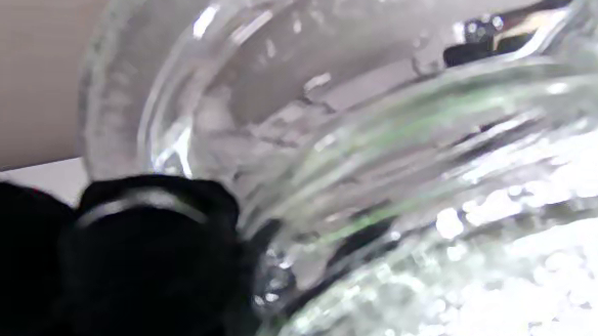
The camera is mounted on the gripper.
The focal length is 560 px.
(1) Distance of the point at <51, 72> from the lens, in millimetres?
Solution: 398 mm.
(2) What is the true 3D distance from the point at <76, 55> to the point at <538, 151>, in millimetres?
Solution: 377 mm.
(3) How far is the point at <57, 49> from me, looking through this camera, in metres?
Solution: 0.378 m.
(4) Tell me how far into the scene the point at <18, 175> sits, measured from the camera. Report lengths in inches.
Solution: 19.7 in.
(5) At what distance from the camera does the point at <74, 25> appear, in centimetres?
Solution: 36.3 cm.
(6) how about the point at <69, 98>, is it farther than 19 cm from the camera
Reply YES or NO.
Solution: YES.
